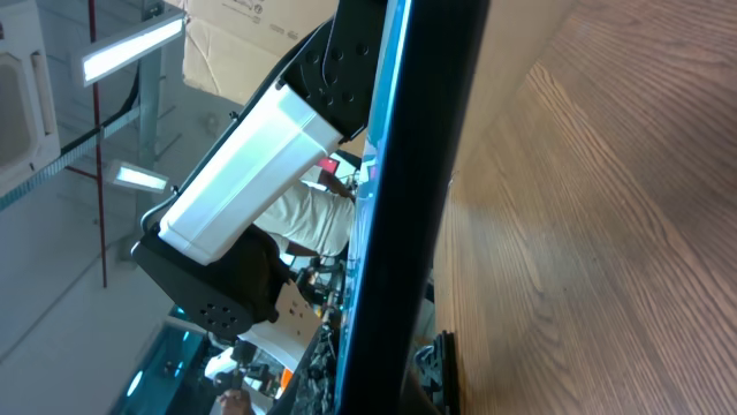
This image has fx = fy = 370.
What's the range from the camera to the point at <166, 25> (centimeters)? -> 312.9
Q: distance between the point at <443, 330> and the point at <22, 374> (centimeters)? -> 520.3
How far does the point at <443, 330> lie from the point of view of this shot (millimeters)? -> 603
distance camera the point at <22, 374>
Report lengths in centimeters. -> 389.0
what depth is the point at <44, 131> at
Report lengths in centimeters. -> 250.6
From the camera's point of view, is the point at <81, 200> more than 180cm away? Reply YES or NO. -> YES
